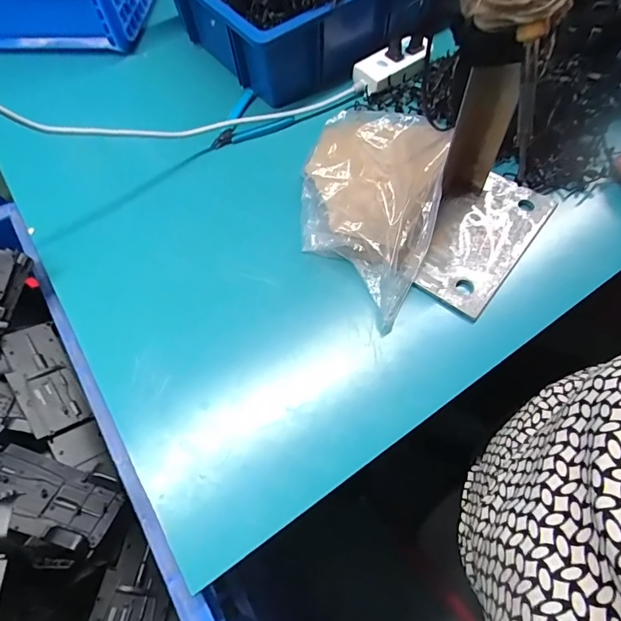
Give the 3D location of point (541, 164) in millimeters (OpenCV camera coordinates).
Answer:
(285, -180, 514)

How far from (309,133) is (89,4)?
392 mm

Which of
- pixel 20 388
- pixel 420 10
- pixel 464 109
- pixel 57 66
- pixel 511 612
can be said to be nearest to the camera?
pixel 511 612

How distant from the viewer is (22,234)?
21.40 inches

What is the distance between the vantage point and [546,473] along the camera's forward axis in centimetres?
29.7

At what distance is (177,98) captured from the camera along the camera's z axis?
0.781 m

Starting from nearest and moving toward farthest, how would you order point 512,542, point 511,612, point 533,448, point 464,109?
1. point 511,612
2. point 512,542
3. point 533,448
4. point 464,109

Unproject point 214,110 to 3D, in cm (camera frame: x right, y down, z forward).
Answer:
(-17.8, -36.8, 76.9)

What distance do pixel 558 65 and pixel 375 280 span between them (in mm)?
371

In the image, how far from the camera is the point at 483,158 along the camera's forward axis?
0.471 m

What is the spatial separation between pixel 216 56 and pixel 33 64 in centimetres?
33.5

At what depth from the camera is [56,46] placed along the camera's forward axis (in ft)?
2.289

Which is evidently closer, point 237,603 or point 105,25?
point 237,603

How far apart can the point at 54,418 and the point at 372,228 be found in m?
0.397

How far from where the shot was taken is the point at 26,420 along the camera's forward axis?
1.431 ft

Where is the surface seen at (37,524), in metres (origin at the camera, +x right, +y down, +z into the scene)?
(-0.250, 0.196, 0.381)

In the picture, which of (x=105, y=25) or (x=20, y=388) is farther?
(x=105, y=25)

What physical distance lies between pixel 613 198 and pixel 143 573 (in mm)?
683

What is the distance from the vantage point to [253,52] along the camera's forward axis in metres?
0.553

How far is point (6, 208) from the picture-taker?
56.6 cm

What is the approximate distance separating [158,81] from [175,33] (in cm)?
8.4

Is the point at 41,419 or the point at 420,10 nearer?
the point at 41,419

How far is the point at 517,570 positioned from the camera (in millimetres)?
266
